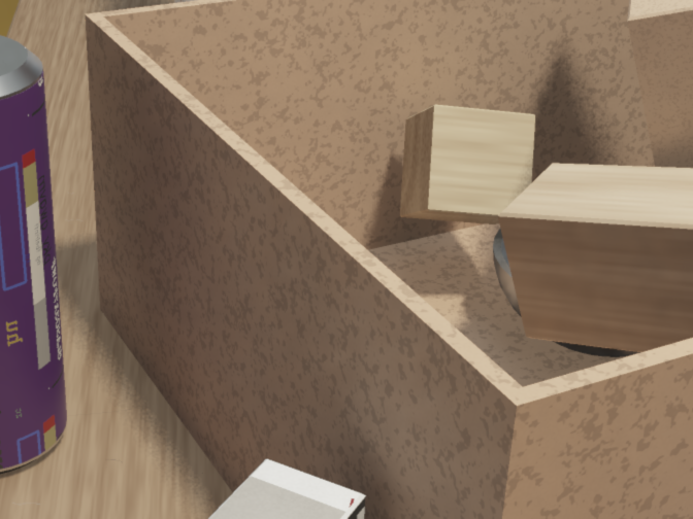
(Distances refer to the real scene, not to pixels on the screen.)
spatial distance point x=27, y=116 to point x=308, y=185	17.5 centimeters.
camera-to-point x=500, y=159 distance	50.1 centimeters.
estimated depth of the cube at x=465, y=163	49.8 centimeters.
depth at point x=74, y=507	41.6 centimeters.
front-most of point x=663, y=293, point x=504, y=192	Point x=663, y=293.
nearest to cam (point x=27, y=116|point x=78, y=25)	Point x=27, y=116.
range to point x=308, y=185	53.7 centimeters.
